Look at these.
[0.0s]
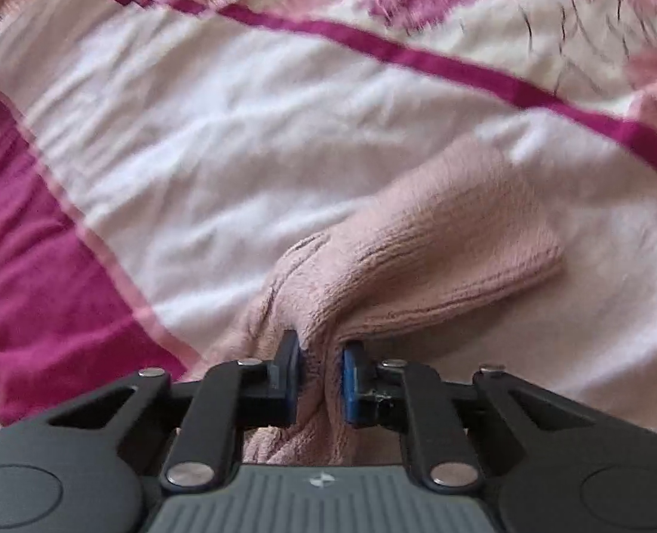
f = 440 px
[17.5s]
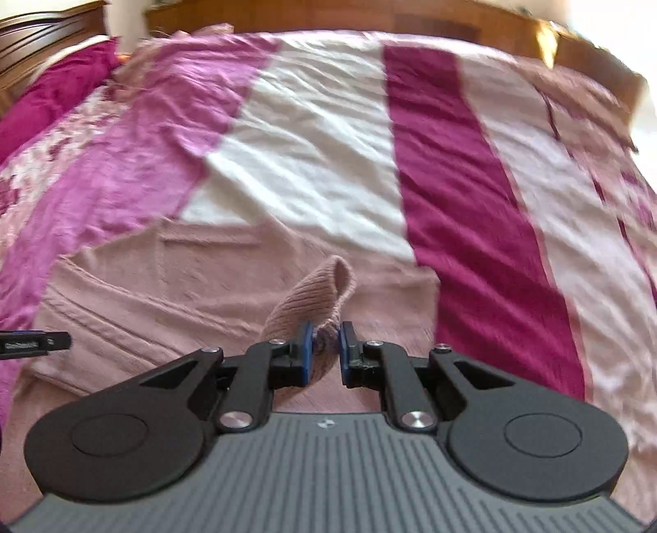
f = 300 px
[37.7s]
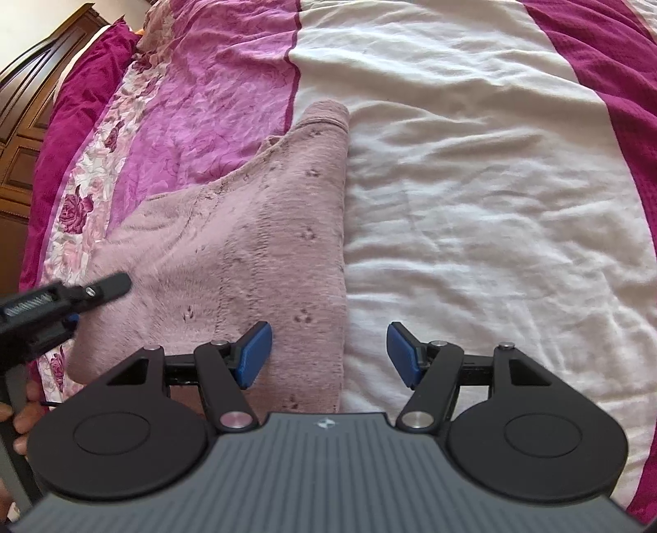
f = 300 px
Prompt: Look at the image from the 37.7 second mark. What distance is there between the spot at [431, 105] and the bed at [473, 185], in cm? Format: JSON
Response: {"answer_cm": 8.2}

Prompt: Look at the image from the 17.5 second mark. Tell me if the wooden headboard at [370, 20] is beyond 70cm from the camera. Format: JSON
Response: {"answer": true}

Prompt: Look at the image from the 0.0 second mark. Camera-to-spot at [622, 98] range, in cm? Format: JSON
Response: {"answer_cm": 17.0}

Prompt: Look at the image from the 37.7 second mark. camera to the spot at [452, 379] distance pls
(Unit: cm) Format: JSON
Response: {"answer_cm": 7.2}

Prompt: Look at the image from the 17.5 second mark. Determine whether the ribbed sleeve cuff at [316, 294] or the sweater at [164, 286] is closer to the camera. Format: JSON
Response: {"answer": "ribbed sleeve cuff"}

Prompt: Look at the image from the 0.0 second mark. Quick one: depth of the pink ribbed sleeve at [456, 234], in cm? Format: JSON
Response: {"answer_cm": 14.1}

